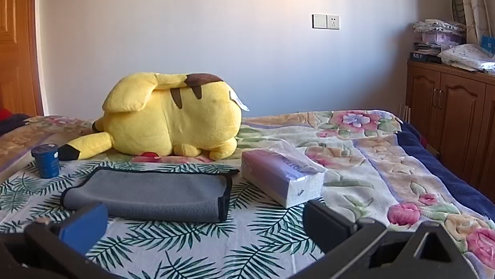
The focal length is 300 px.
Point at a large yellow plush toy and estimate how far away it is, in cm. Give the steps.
Pixel: (184, 115)
Endpoints: (152, 73), (152, 151)
Size in the image = 151 - 73 = 78 px
Physical size ≈ 21.1 cm
Distance from the camera = focal length · physical size / size in the image = 300 · 21.1 / 78 = 81.2 cm
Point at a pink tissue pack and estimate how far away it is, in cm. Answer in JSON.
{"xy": [281, 171], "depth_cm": 49.1}
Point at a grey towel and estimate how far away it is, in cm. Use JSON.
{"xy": [135, 195], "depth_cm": 51.7}
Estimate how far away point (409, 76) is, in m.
1.529
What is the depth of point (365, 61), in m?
1.582
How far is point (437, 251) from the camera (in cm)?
6.5
